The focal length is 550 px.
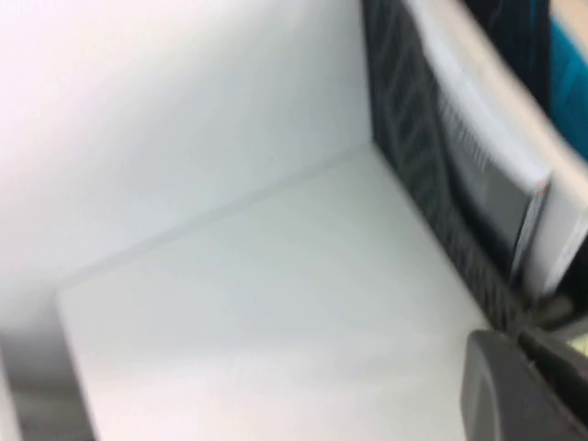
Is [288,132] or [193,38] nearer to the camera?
[193,38]

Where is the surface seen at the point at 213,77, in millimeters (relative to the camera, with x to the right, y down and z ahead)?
(-64, -125, 462)

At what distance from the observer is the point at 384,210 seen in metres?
0.583

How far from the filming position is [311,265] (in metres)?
0.571

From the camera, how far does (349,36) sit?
48.2 cm

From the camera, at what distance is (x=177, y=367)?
1.802 ft

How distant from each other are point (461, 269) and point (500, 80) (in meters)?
0.246

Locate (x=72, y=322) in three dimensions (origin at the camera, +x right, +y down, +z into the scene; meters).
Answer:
(-0.231, 0.100, 0.590)

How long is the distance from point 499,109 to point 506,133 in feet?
0.046

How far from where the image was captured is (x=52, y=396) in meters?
0.766

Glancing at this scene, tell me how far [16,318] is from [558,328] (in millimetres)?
549

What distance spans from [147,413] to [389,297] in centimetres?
25.9

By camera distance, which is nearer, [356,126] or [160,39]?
[160,39]

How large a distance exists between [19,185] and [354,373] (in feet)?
1.112

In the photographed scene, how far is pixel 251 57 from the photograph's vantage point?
1.509 ft

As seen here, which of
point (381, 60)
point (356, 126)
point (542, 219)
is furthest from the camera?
point (356, 126)

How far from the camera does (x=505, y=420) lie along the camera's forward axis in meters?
0.079

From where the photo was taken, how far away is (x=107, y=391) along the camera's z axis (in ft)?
1.810

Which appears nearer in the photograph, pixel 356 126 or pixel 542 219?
pixel 542 219

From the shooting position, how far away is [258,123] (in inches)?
20.73

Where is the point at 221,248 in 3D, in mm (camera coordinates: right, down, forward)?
(-74, 22, 596)

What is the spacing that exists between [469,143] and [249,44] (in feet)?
0.637

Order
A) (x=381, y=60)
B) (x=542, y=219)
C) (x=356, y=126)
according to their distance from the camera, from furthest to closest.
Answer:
(x=356, y=126), (x=381, y=60), (x=542, y=219)
